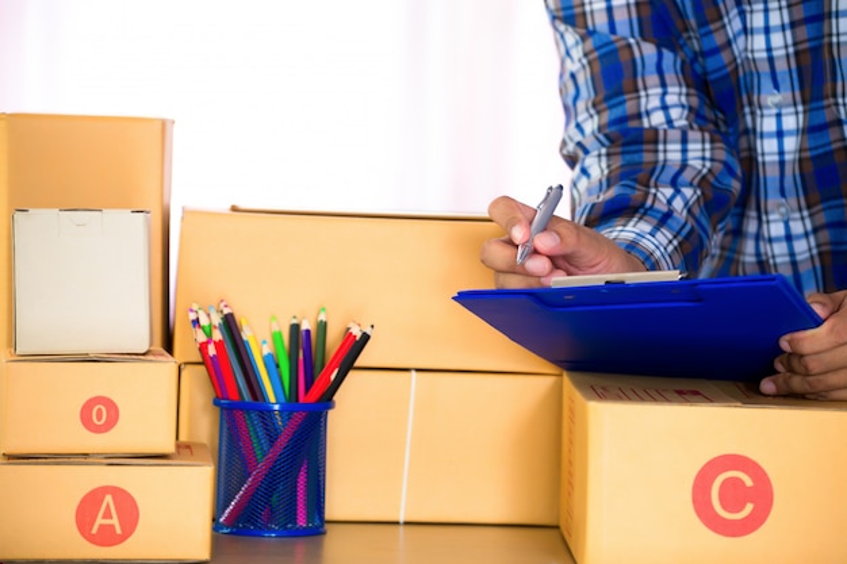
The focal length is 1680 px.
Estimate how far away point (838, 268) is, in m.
1.748
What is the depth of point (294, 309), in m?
1.417
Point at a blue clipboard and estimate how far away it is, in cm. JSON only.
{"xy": [651, 323], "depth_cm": 123.5}
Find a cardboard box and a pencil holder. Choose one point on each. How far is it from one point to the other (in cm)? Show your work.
Cardboard box: at (349, 283), depth: about 142.1 cm
Pencil holder: at (271, 468), depth: about 133.5 cm
Difference across the image: about 15.8 cm
Depth difference = 142.1 - 133.5 = 8.6 cm
Total distance = sqrt(difference across the image^2 + depth difference^2) = sqrt(15.8^2 + 8.6^2) = 18.0 cm
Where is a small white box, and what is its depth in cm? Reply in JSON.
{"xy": [81, 282], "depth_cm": 128.2}
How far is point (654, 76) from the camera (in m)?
1.749
